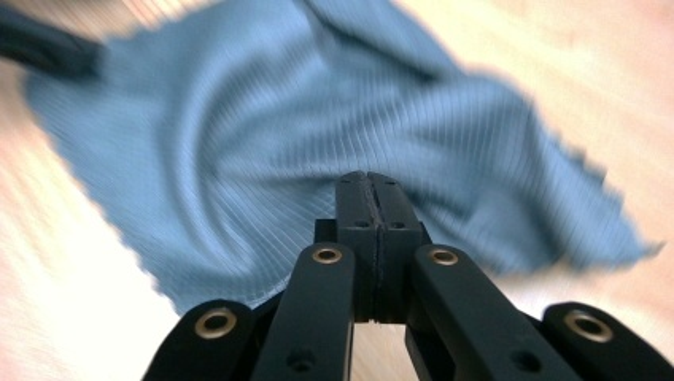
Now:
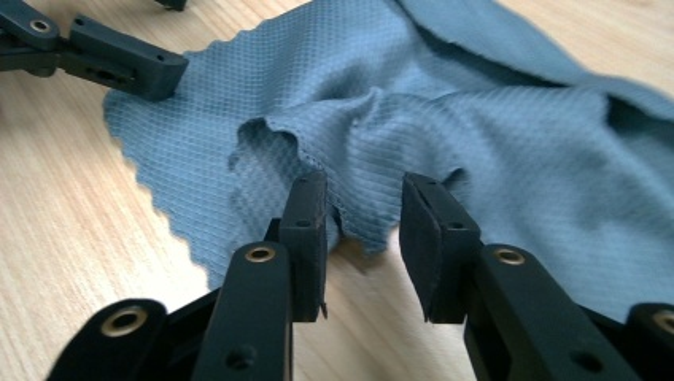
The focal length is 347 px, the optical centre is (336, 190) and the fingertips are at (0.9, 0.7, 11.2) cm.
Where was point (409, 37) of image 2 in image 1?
[310, 32]
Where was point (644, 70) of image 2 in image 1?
[511, 70]
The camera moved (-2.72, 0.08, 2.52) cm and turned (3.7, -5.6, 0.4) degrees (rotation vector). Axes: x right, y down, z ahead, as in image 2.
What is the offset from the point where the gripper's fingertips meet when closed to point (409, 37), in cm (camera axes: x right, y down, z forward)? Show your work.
In image 1: (310, 32)
Lens distortion: small
Corrected for the turn = (310, 32) rotated by (-3.7, 5.6, -0.4) degrees = (343, 59)
Shift in x = 343 - 409 = -66 px
Pixels from centre = 343 - 336 = 7 px
Depth = (focal length · move right - pixels from centre · move ahead) / shift = (347 · (-2.72) - 7 · 2.52) / (-66) = (-943.84 - 17.64) / (-66) = -961.48 / (-66) = 14.6 cm
Right of the camera = (x - centre x) · depth / focal length = (409 - 336) · 14.6 / 347 = 3.1 cm
Down from the camera = (y - centre y) · depth / focal length = (37 - 190) · 14.6 / 347 = -6.4 cm
Offset = (right, down, depth) - fingertips = (3.1, -6.4, 14.6) - (0.9, 0.7, 11.2) = (2.2, -7.1, 3.4) cm
Between the fingers? no
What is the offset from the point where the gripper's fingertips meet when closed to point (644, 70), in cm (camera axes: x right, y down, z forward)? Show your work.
In image 1: (511, 70)
Lens distortion: small
Corrected for the turn = (511, 70) rotated by (-3.7, 5.6, -0.4) degrees = (551, 87)
Shift in x = 551 - 644 = -93 px
Pixels from centre = 551 - 336 = 215 px
Depth = (focal length · move right - pixels from centre · move ahead) / shift = (347 · (-2.72) - 215 · 2.52) / (-93) = (-943.84 - 541.8) / (-93) = -1485.64 / (-93) = 16.0 cm
Right of the camera ≈ 14.4 cm
Down from the camera ≈ -5.6 cm
Offset = (right, down, depth) - fingertips = (14.4, -5.6, 16.0) - (0.9, 0.7, 11.2) = (13.5, -6.3, 4.8) cm
Between the fingers? no
